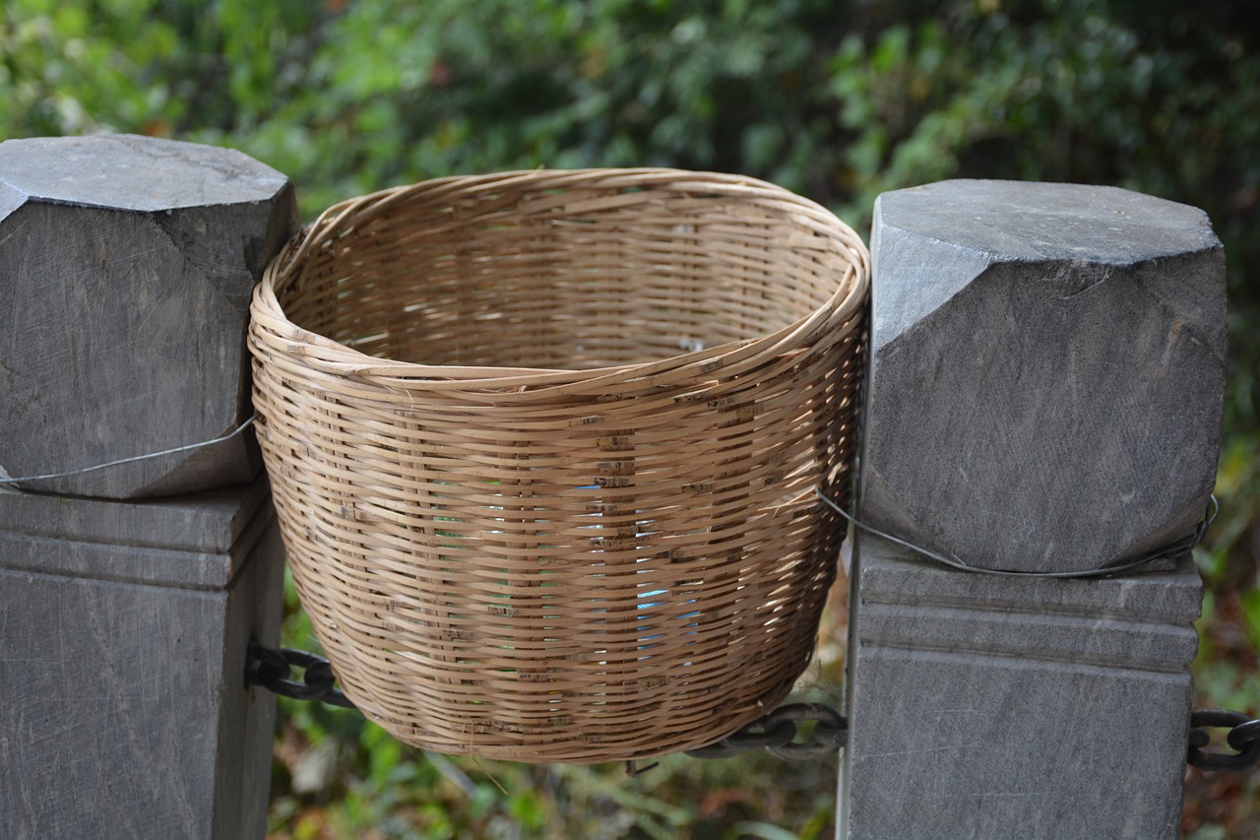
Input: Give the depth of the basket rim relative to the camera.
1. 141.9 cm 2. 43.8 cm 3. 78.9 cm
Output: 3
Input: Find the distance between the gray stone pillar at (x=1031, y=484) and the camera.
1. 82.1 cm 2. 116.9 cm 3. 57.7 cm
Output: 1
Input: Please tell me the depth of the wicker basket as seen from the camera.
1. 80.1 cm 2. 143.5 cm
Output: 1
